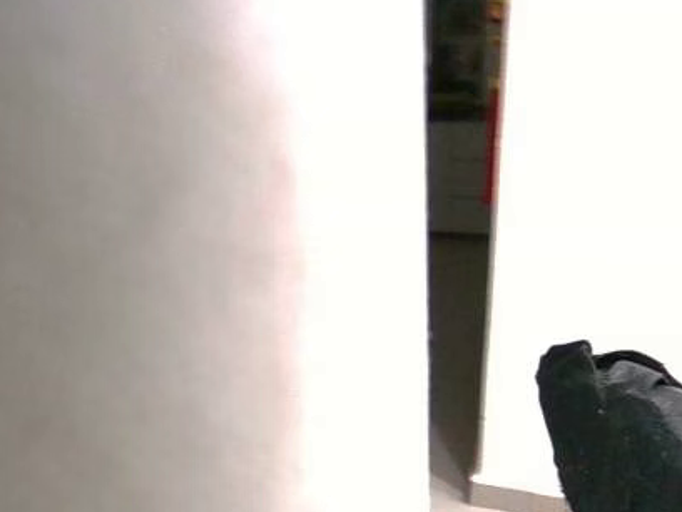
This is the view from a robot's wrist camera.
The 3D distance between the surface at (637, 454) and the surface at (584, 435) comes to 0.4 inches.
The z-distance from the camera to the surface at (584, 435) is 3.3 inches.
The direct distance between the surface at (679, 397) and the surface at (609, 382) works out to 0.3 inches.
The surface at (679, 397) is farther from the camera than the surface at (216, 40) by 1.5 inches.
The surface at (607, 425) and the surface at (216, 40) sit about 2.5 inches from each other.
